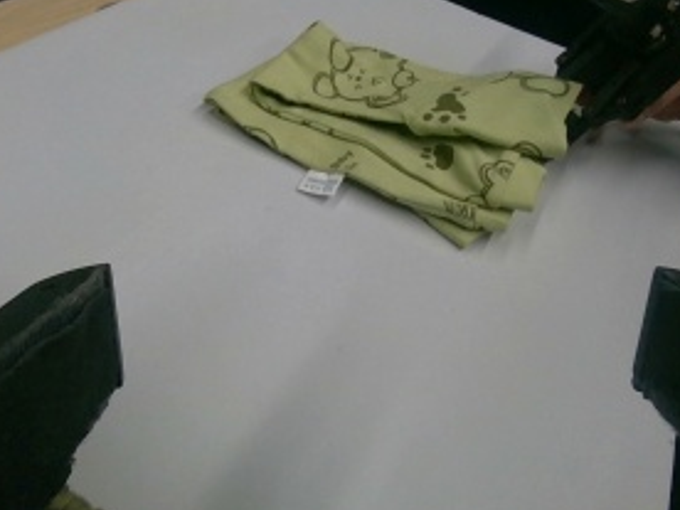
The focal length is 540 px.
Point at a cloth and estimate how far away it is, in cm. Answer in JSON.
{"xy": [444, 139], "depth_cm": 37.7}
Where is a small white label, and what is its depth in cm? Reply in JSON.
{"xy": [321, 183], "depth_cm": 34.6}
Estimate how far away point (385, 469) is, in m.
0.240
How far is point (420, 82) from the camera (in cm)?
41.3
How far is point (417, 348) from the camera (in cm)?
28.5
